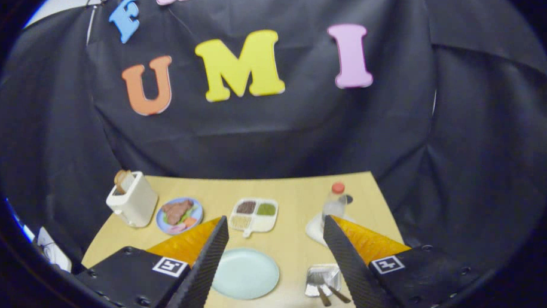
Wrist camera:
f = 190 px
[request] does the pale green plate seen at column 246, row 273 exceed 10 inches in distance from the camera
[reply] Yes
[request] Is the bottle seen at column 333, row 204 in front of the divided tray seen at column 254, row 214, as seen from the camera?
[reply] Yes
[request] what depth is the spot at pixel column 290, row 171 at
Roughly is fine.
[reply] 36 inches from the camera.
[request] For my depth test, please say which of the spot at pixel column 325, row 277 and the spot at pixel column 355, row 192 is the farther object.
[reply] The spot at pixel column 355, row 192, it's more distant.
[request] Which one is less deep in the scene, the spot at pixel column 150, row 98 or the food plate seen at column 179, row 214?
[reply] The food plate seen at column 179, row 214, I think.
[request] What's the distance from my viewpoint to the spot at pixel column 396, row 153? Roughly is fine.
[reply] Looks like 33 inches.
[request] Please tell me the depth of the spot at pixel column 222, row 127 as seen from the camera. Roughly is fine.
[reply] Its depth is about 32 inches.
[request] The spot at pixel column 296, row 215 — depth? Roughly is fine.
[reply] It's 24 inches away.
